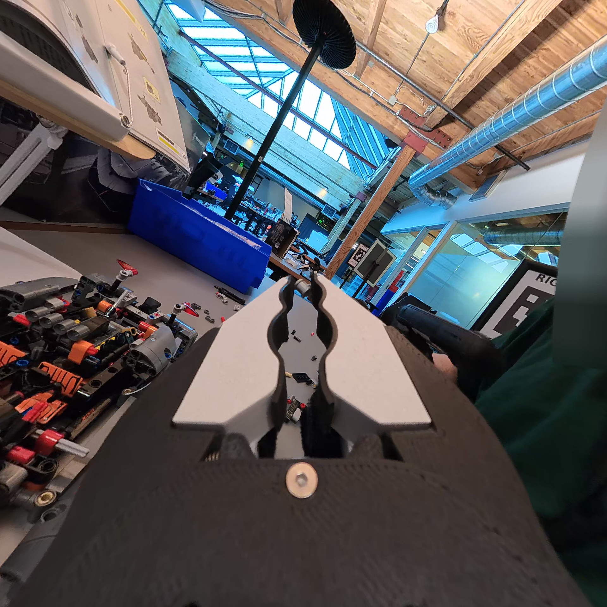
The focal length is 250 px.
Prompt: The surface at (x=23, y=515) — depth?
1. 12 cm
2. 8 cm
3. 17 cm
4. 6 cm
Response: 1

Prompt: Please tell me the depth of the surface at (x=550, y=45) as seen from the camera.
1. 141 cm
2. 365 cm
3. 87 cm
4. 226 cm
Response: 4

Prompt: From where the camera stands, is the surface at (x=25, y=262) or the surface at (x=321, y=375) closer?
1. the surface at (x=321, y=375)
2. the surface at (x=25, y=262)
Response: 1

Prompt: Depth estimate for the surface at (x=347, y=246), please.
1. 649 cm
2. 422 cm
Response: 2

Prompt: So is the surface at (x=101, y=254) further from the camera than 50 cm, would you say?
1. Yes
2. No
Response: 2

Prompt: What's the camera's distance to the surface at (x=482, y=229)?
1. 182 cm
2. 779 cm
3. 88 cm
4. 376 cm
Response: 4

Prompt: How far from the surface at (x=550, y=45) is the surface at (x=25, y=262)?
1. 180 cm
2. 390 cm
3. 83 cm
4. 846 cm
Response: 2

